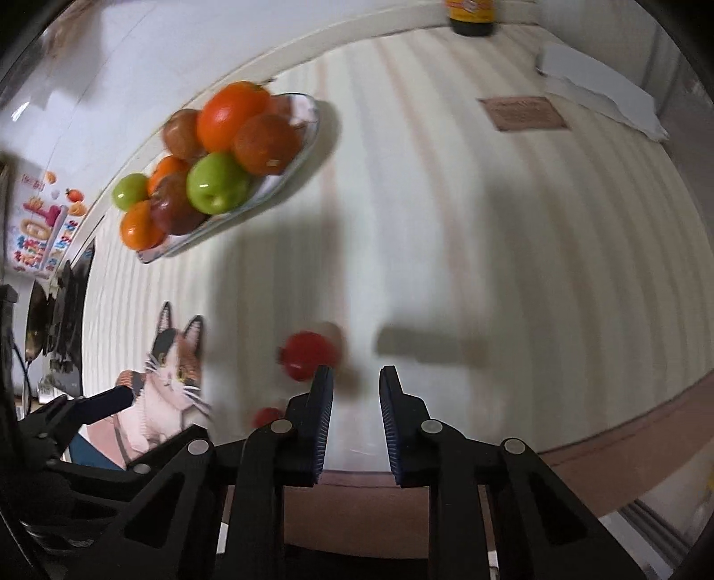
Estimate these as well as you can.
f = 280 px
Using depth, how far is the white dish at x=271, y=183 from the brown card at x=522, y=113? 22.3 centimetres
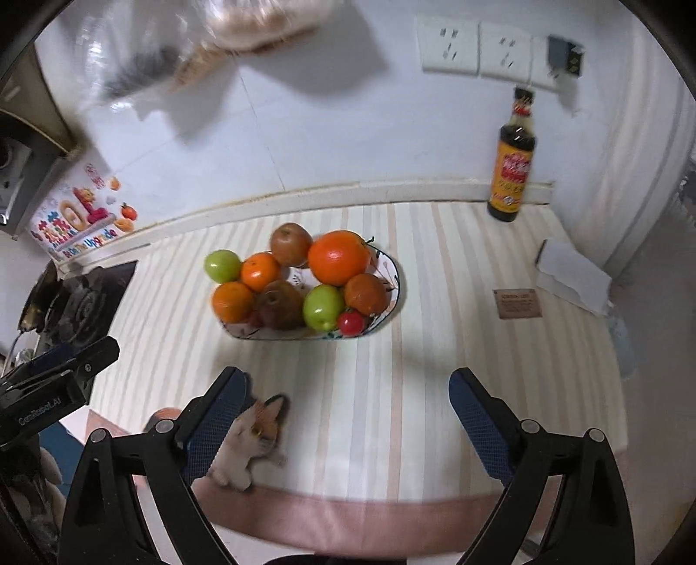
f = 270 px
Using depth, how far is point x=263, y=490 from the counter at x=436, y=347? 27.8 centimetres
